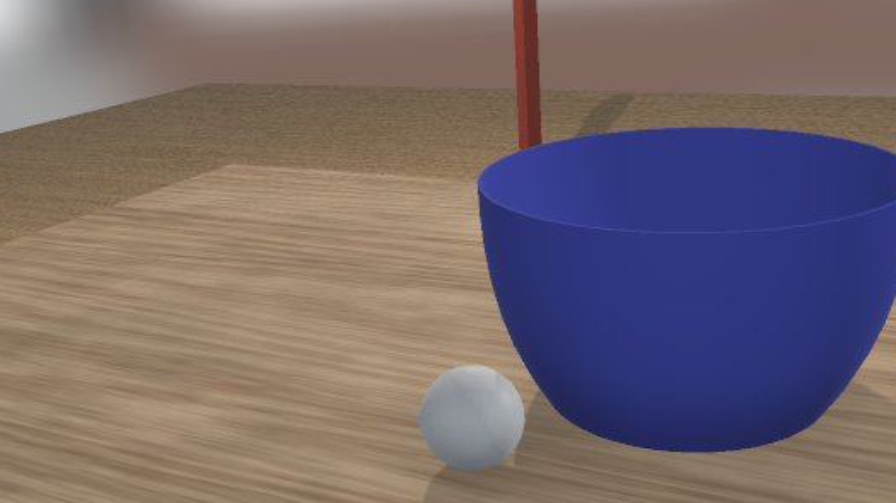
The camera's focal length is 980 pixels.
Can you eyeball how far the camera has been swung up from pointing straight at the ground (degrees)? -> about 72°
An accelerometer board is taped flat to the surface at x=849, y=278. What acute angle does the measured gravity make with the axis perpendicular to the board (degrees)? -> about 86°
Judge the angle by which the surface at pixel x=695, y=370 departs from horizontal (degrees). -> about 77°
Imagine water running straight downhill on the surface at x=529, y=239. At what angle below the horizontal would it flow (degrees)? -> about 89°
